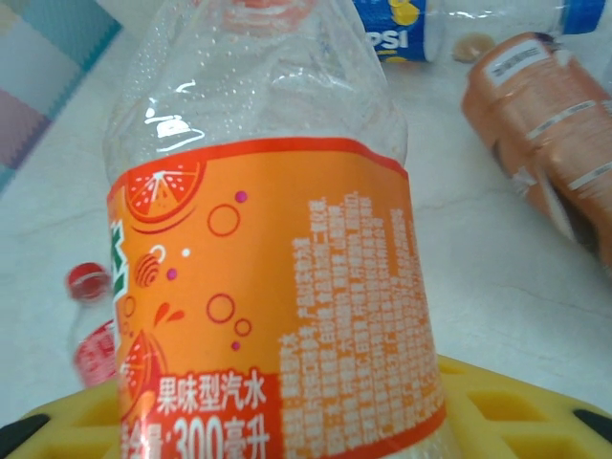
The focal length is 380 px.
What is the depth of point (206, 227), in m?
0.048
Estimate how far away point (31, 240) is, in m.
0.410
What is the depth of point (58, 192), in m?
0.422
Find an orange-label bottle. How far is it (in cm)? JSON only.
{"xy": [273, 319], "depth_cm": 4.5}
